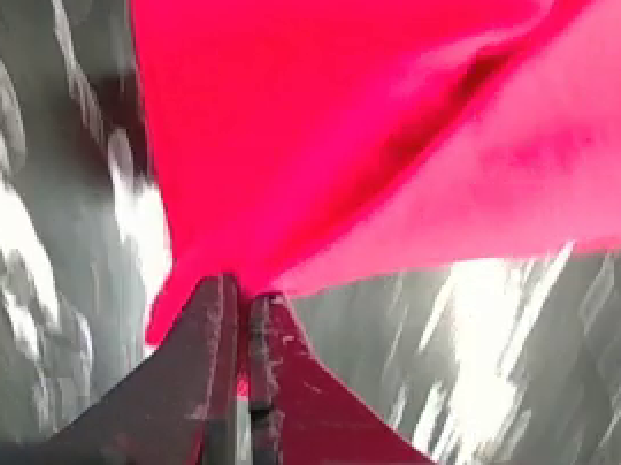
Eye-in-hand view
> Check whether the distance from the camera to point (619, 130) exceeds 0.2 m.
Yes.
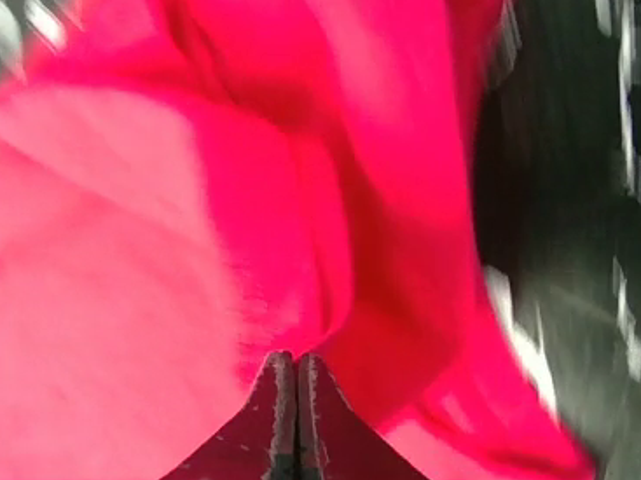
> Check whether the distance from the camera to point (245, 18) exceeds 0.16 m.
Yes.
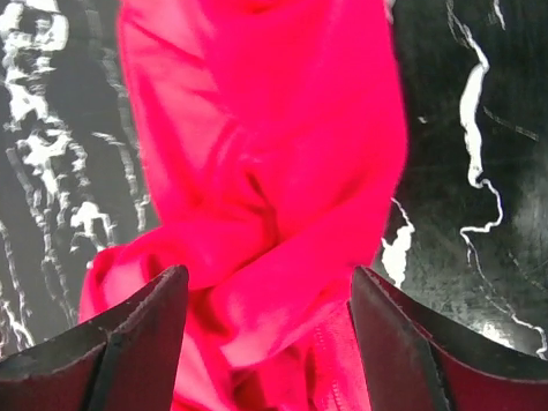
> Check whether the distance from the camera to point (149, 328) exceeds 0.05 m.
Yes.
